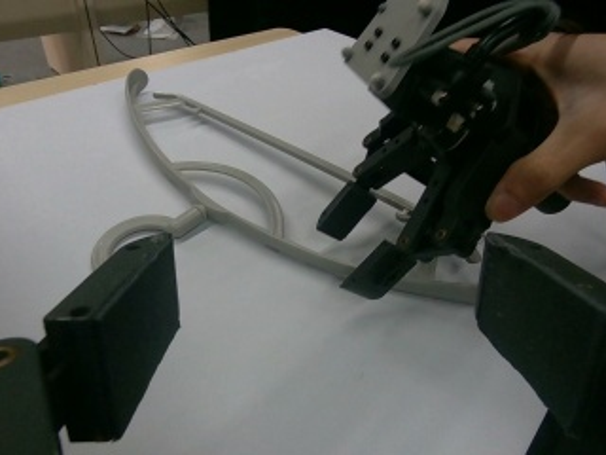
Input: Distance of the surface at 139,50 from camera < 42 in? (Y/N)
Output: N.
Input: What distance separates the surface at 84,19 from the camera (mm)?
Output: Roughly 1435 mm.
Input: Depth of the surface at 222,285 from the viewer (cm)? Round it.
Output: The depth is 26 cm.
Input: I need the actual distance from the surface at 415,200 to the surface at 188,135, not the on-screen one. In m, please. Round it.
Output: They're about 0.22 m apart.
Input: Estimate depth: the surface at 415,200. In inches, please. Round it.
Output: Roughly 14 in.
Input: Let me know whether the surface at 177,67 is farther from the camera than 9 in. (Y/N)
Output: Y.
